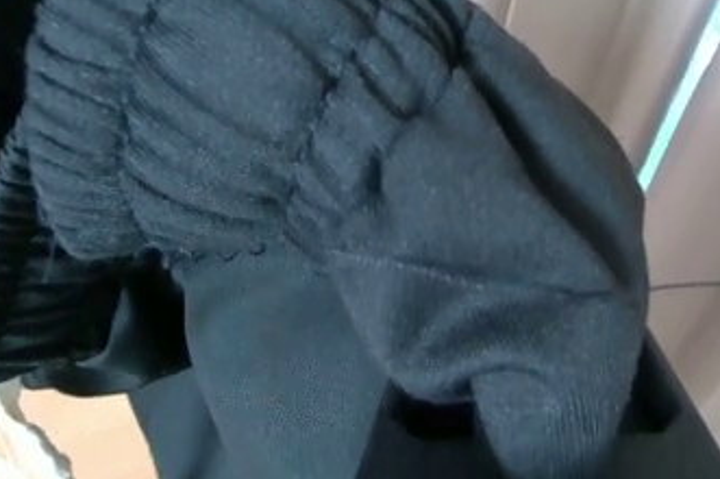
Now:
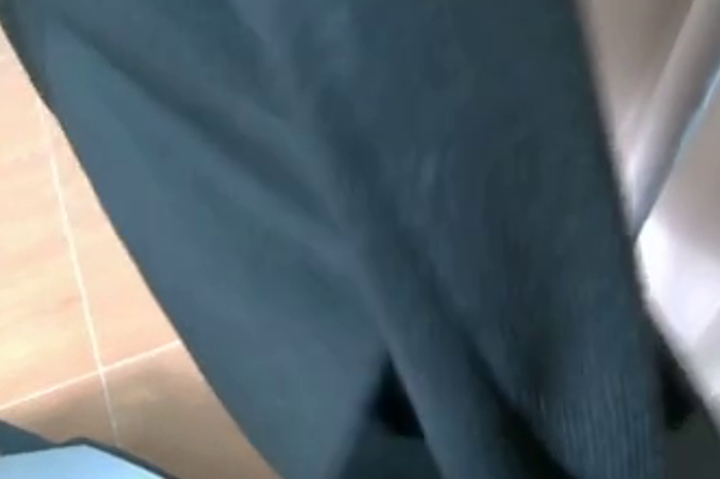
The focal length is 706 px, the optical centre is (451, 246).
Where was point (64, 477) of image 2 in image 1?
out of view
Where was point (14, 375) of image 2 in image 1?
out of view
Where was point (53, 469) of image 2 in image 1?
out of view
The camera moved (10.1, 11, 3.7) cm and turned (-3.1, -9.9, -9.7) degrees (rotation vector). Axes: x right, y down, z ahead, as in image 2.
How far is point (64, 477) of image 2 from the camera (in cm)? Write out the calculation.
In image 1: out of view, so can't triangulate
Estimated depth ≈ 92.4 cm
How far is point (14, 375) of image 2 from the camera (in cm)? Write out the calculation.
In image 1: out of view, so can't triangulate
Estimated depth ≈ 120.3 cm
